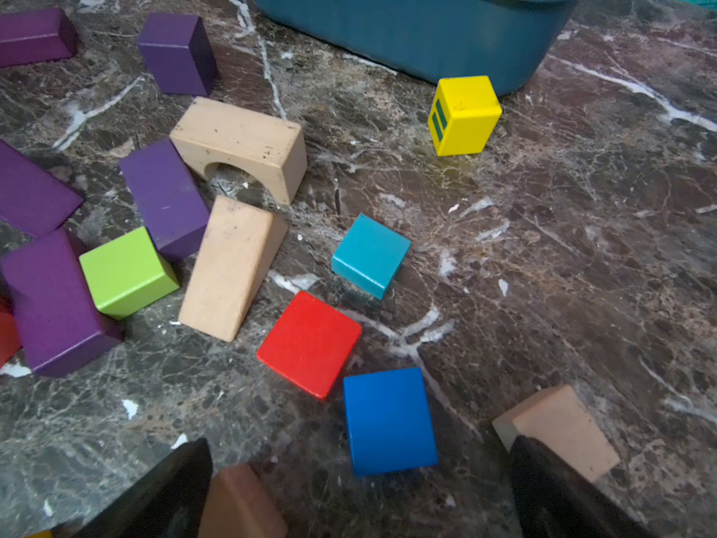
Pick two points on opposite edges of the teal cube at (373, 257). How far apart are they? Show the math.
Actual size ≈ 3.0 cm
Edges: (342, 240), (396, 271)
Size in pixels = sqrt((396 - 342)^2 + (271 - 240)^2) = 62 px
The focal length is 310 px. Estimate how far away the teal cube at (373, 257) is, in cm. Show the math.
Depth = focal length * actual size / size in pixels = 310 * 3.0 / 62 = 15.0 cm
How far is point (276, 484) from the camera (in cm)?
12.4
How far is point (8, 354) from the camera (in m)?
0.136
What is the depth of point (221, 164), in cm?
18.4
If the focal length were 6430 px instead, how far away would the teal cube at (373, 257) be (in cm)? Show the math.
Depth = focal length * actual size / size in pixels = 6430 * 3.0 / 62 = 311.1 cm
